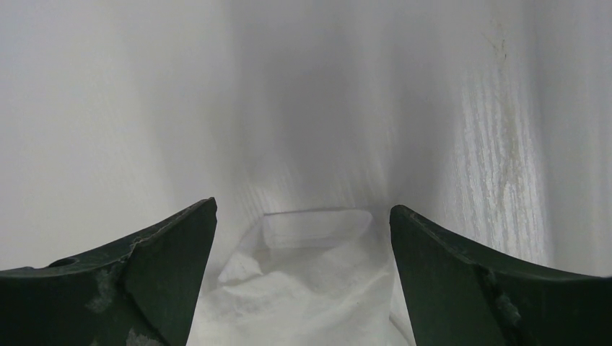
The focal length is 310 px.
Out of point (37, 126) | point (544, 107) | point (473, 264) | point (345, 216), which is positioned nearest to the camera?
point (473, 264)

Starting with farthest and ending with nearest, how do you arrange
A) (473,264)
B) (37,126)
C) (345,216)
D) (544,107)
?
(37,126) > (345,216) > (544,107) > (473,264)

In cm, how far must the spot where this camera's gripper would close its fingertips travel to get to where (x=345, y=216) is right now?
2.5

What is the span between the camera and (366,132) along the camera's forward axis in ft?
0.48

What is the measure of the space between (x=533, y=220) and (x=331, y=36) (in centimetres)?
12.1

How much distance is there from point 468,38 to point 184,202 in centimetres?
16.5

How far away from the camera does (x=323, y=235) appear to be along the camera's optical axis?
0.17m

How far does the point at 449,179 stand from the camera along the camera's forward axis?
141mm

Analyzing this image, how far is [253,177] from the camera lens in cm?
16.6

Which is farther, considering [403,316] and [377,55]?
[403,316]

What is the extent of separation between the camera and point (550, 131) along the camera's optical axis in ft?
0.41

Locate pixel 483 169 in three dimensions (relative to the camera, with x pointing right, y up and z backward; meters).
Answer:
(0.077, 0.002, -0.137)

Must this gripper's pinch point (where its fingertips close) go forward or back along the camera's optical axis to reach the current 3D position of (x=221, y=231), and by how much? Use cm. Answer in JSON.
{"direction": "forward", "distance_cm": 3.3}

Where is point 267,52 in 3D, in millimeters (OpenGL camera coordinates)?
(-19, 57, -146)

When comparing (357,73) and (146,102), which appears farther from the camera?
(146,102)

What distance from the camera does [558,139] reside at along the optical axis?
126 mm

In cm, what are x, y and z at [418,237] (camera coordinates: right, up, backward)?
(4.0, -2.3, -11.1)

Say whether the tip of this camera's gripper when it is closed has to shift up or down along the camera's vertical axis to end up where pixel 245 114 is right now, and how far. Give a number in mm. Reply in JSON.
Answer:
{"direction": "up", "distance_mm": 47}

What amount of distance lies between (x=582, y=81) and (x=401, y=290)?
12.1 centimetres

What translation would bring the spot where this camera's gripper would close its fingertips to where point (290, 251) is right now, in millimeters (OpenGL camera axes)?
(-7, -26, -24)

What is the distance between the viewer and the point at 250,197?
170 millimetres

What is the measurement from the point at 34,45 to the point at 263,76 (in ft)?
0.47

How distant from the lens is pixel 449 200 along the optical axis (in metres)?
0.14

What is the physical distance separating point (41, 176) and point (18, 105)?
47 mm

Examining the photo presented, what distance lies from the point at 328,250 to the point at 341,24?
4.35 inches

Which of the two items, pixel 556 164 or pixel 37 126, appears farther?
pixel 37 126

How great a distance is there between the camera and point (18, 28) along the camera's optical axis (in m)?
0.18
